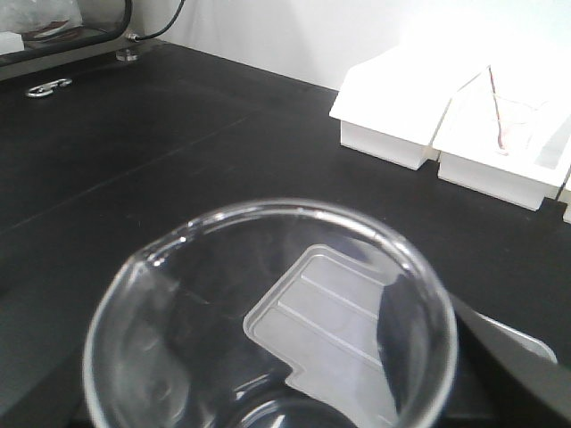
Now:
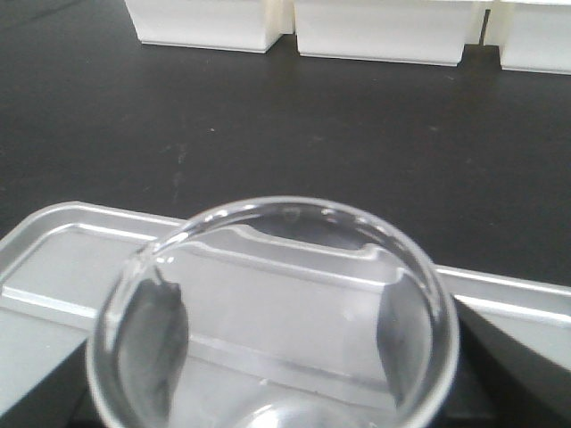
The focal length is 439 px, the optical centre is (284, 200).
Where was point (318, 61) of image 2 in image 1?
[448, 185]
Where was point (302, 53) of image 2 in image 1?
[439, 177]
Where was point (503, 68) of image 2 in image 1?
[564, 220]
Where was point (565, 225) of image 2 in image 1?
[552, 317]
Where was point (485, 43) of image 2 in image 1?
[559, 200]
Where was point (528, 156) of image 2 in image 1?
[551, 279]
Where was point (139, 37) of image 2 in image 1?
[341, 142]
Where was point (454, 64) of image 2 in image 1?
[534, 209]
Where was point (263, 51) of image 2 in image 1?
[416, 169]
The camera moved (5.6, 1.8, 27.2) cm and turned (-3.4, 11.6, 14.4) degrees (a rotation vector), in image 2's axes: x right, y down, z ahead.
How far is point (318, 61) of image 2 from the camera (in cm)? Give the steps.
Match in image 1: (448, 185)
Lens distortion: small
With the camera's turn undone = (448, 185) rotated by (3.4, -11.6, -14.4) degrees = (343, 133)
Parallax in y = 133 − 61 = 72 px
Pixels from centre = 133 − 200 = -67 px
Depth = (focal length × move down − pixels from centre × move ahead) ÷ parallax = (439 × 1.8 − (-67) × 27.2) ÷ 72 = (790.2 − (-1822.4)) ÷ 72 = 2612.6 ÷ 72 = 36.3 cm
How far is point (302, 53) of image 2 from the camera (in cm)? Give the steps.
Match in image 1: (439, 177)
Lens distortion: small
With the camera's turn undone = (439, 177) rotated by (3.4, -11.6, -14.4) degrees = (333, 127)
Parallax in y = 127 − 53 = 74 px
Pixels from centre = 127 − 200 = -73 px
Depth = (focal length × move down − pixels from centre × move ahead) ÷ parallax = (439 × 1.8 − (-73) × 27.2) ÷ 74 = (790.2 − (-1985.6)) ÷ 74 = 2775.8 ÷ 74 = 37.5 cm
